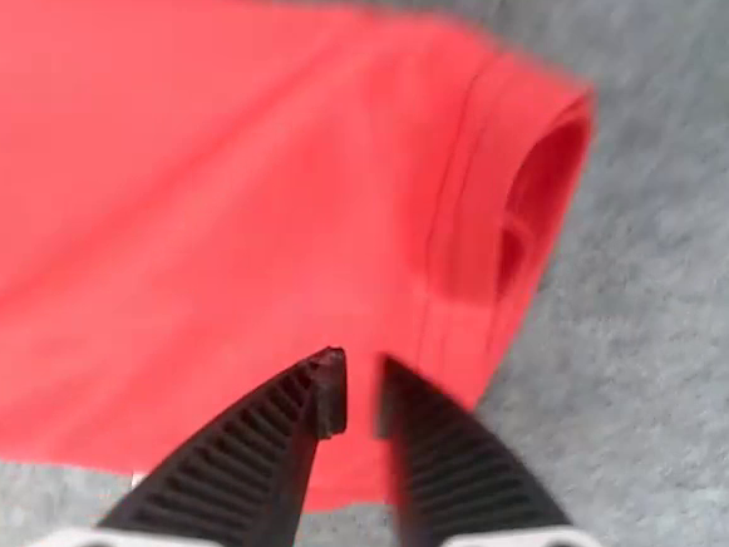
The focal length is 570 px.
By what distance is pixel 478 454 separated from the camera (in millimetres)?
96

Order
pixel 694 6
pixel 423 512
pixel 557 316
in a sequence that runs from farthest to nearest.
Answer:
pixel 557 316 > pixel 694 6 > pixel 423 512

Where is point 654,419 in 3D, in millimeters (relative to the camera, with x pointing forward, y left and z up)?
(205, -104, -52)

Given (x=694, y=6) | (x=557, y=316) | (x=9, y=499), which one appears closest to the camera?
(x=694, y=6)

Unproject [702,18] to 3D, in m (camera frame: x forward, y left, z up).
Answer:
(0.153, -0.091, 0.069)

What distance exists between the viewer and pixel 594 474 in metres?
0.22

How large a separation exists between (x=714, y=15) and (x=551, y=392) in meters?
0.12

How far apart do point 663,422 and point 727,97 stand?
11.3 cm

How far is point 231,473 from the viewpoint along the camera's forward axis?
9.2 cm

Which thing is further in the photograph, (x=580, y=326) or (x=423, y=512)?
(x=580, y=326)

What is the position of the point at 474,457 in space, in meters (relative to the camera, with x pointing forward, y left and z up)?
(0.095, -0.018, -0.031)

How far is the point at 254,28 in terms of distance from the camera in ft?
0.50

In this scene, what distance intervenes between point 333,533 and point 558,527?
6.92 inches

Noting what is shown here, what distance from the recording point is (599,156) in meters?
0.17

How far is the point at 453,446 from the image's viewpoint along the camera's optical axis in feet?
0.32

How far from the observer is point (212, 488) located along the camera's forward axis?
3.45 inches

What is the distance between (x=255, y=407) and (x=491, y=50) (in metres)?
0.11

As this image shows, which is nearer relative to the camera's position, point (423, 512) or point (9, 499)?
point (423, 512)

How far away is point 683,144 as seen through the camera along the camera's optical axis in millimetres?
167

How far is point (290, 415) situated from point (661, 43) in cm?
14.0

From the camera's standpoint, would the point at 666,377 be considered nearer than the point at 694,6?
No

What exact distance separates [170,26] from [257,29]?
0.078 feet

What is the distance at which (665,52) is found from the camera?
0.16m
